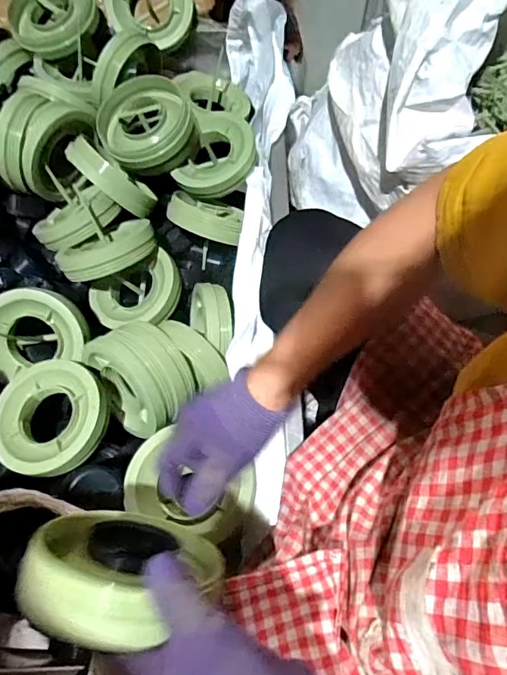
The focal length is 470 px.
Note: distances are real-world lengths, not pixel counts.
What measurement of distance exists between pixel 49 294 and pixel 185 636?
1.491ft

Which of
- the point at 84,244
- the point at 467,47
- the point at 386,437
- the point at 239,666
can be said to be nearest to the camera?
the point at 239,666

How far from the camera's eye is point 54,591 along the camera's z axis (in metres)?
0.277

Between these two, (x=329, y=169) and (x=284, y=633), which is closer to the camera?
(x=284, y=633)

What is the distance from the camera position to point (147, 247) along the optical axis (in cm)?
62.7

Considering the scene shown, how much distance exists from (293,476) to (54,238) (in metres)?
0.469

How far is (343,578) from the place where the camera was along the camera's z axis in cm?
35.9

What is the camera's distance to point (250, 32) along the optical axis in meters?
0.735

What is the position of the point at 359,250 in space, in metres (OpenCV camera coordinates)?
(0.080, -0.065, 0.351)

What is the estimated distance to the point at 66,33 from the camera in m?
0.715

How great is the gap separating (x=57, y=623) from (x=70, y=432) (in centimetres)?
28.7

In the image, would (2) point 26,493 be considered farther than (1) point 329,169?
No

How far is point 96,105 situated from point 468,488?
723 millimetres

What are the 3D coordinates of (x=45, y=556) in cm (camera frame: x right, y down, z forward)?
(-13.1, 13.8, 29.3)

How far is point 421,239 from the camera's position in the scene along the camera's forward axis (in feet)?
1.081

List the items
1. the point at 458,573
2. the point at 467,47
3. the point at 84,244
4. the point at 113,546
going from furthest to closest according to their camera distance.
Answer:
1. the point at 84,244
2. the point at 467,47
3. the point at 113,546
4. the point at 458,573

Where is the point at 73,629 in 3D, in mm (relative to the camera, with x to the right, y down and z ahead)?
(-104, 169, 268)

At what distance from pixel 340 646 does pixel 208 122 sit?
2.214 ft

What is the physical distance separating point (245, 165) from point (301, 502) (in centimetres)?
46.8

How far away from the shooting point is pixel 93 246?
0.651m

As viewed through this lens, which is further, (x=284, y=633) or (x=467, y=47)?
(x=467, y=47)

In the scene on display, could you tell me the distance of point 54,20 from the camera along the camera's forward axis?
72.4 centimetres

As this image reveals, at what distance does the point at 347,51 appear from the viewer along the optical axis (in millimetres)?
633
